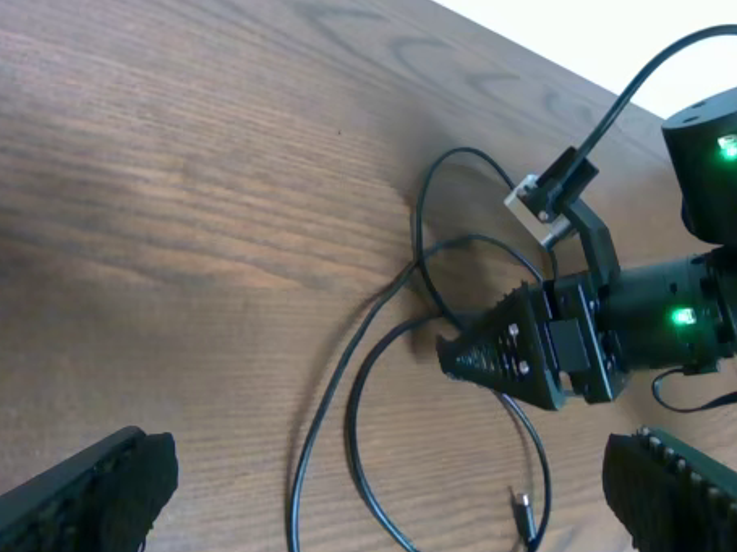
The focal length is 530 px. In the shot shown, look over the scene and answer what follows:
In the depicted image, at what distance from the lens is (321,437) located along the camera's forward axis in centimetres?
29.6

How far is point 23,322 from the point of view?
23.9 centimetres

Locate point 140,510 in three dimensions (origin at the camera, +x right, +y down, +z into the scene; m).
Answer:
(-0.039, 0.040, 0.091)

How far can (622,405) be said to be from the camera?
1.557 feet

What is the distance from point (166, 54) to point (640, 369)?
341 mm

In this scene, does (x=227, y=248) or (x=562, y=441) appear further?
(x=562, y=441)

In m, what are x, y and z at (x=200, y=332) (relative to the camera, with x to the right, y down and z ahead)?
(-0.088, 0.030, 0.281)

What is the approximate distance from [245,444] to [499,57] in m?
0.530

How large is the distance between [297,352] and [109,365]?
0.098 m

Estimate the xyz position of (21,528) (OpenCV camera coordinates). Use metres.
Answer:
(-0.041, 0.030, 0.064)

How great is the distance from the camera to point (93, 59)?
31.0 centimetres

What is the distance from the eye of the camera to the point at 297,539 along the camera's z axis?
0.264 m

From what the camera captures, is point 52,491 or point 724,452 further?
point 724,452

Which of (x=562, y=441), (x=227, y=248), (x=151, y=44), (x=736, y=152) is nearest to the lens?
(x=736, y=152)

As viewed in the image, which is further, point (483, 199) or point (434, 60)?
point (434, 60)

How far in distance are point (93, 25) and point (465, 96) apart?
33.9 cm

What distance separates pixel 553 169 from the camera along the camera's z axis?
0.965ft

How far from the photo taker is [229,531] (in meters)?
0.251

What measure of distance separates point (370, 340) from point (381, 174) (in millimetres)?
141

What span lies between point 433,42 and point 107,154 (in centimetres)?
36.4

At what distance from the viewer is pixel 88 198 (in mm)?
276

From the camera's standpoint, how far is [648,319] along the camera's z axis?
25.9 cm

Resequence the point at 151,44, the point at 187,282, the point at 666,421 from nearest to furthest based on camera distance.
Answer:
the point at 187,282 < the point at 151,44 < the point at 666,421
